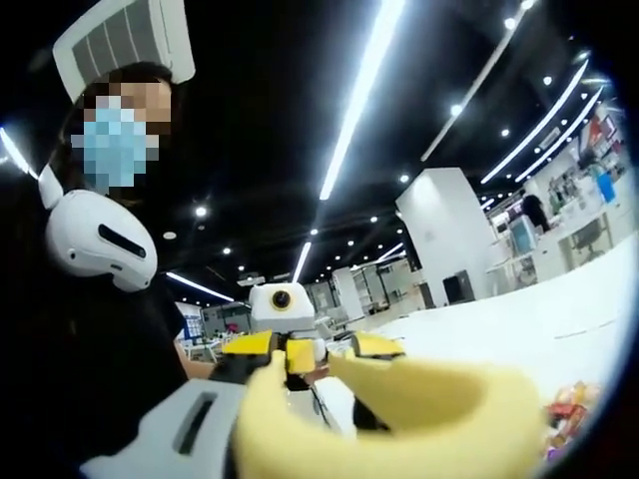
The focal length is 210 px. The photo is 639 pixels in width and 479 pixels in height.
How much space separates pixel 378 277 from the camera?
503.1cm

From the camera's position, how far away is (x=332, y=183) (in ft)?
8.277

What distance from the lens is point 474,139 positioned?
256.1 centimetres

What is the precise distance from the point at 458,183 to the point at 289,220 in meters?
3.038

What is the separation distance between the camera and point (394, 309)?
4.697 m

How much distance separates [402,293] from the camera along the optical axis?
472.9cm

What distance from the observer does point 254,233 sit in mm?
3596

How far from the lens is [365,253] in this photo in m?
4.962

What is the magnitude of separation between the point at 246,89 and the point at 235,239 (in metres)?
2.647

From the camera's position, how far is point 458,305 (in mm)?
1264

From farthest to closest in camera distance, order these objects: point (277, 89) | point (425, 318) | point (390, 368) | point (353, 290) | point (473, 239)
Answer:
point (353, 290) > point (473, 239) > point (277, 89) > point (425, 318) > point (390, 368)

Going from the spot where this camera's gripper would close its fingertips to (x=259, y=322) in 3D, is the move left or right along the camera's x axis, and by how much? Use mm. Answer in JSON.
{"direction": "left", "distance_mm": 80}

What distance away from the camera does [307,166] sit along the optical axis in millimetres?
2553

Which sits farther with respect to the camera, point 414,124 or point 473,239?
point 473,239

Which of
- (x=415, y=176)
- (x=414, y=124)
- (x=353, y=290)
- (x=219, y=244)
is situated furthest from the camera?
(x=353, y=290)

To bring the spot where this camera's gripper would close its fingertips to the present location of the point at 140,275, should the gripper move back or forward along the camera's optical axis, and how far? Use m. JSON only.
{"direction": "forward", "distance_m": 0.064}

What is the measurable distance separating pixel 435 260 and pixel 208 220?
11.937 ft

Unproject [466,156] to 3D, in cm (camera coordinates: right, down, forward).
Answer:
(282.1, -161.4, 299.0)

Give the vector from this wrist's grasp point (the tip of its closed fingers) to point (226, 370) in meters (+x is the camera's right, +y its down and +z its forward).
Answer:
(-0.047, -0.005, -0.063)

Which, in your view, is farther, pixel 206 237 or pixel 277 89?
pixel 206 237

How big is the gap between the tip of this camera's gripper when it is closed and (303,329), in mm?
115

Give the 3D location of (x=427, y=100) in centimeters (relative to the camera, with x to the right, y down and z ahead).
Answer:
(132.0, -169.1, 183.3)

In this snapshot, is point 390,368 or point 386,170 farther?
point 386,170

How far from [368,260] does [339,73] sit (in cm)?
423.4

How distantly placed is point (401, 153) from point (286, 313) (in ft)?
10.154

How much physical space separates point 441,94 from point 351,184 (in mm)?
1926

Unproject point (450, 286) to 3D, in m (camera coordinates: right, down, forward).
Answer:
(1.849, 0.631, 2.447)
